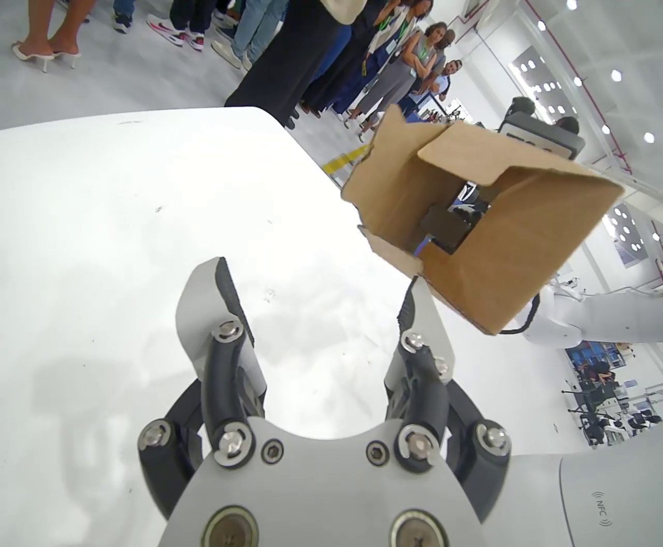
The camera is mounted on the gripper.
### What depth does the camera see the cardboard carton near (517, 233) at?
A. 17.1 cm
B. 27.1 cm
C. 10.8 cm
C

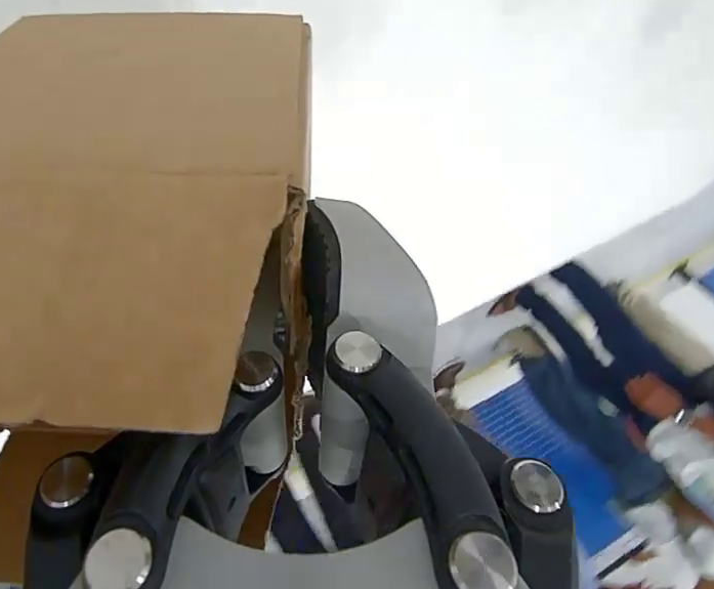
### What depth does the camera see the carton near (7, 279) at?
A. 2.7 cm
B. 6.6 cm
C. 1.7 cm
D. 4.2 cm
B

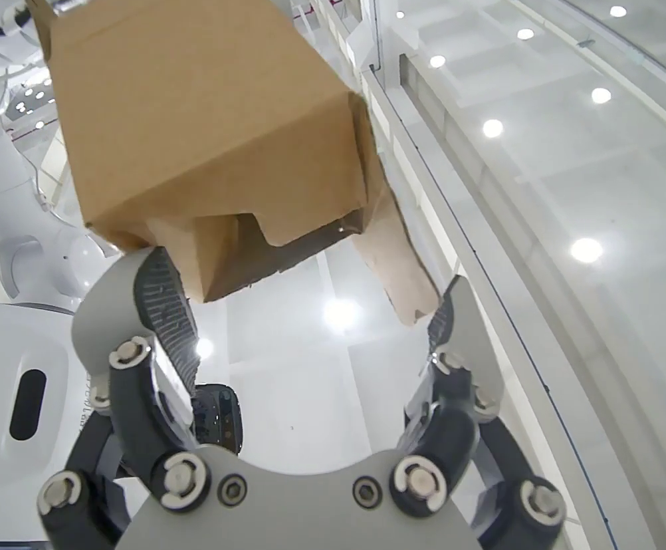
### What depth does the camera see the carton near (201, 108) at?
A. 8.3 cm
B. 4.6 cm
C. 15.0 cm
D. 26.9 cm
A

